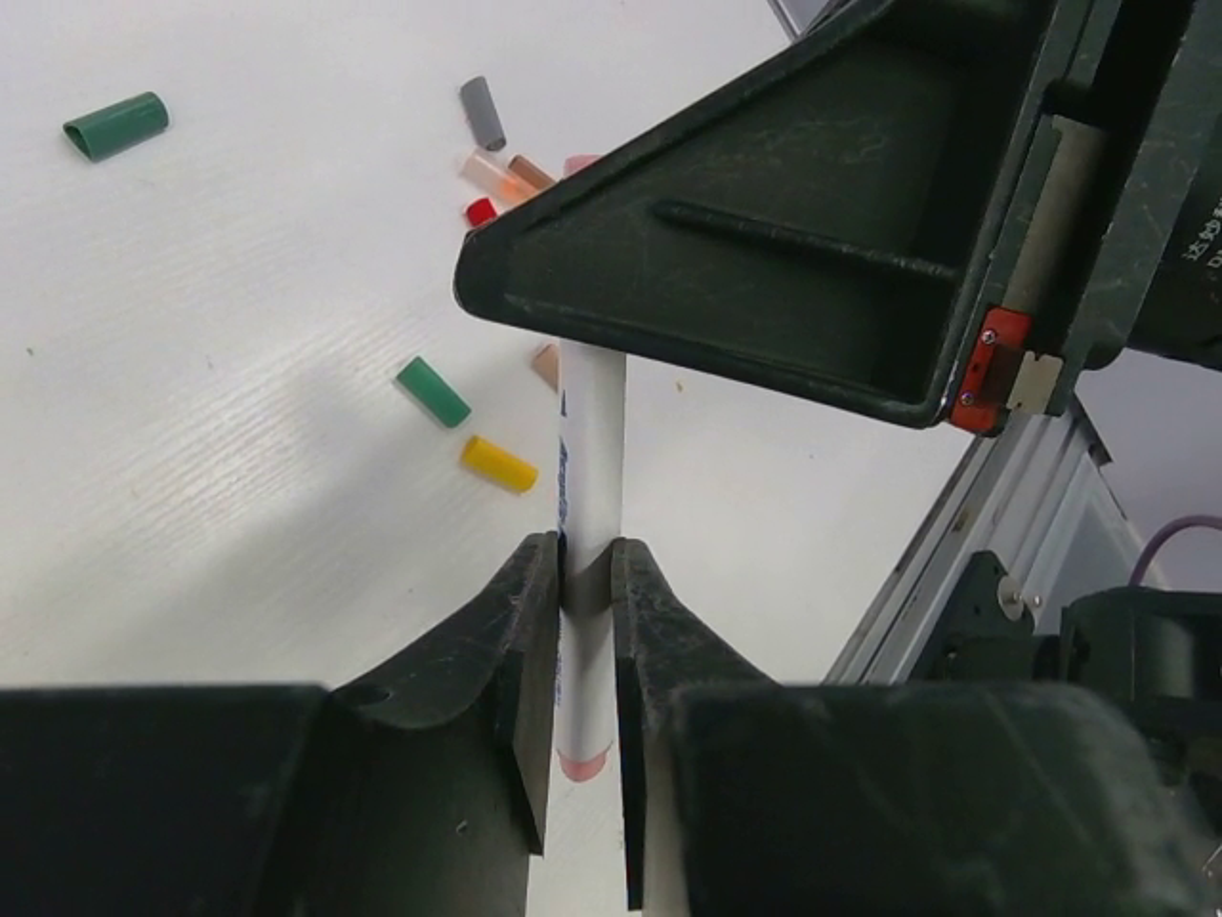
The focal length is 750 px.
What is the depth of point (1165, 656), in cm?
33.6
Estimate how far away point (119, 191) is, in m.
0.25
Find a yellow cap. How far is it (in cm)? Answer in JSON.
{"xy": [497, 463], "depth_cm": 30.8}
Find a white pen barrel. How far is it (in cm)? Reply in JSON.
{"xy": [590, 451], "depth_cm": 13.8}
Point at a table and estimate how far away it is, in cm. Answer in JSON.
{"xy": [210, 266], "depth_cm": 26.4}
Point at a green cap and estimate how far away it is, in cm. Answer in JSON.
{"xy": [432, 390], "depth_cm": 29.7}
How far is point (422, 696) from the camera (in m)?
0.07
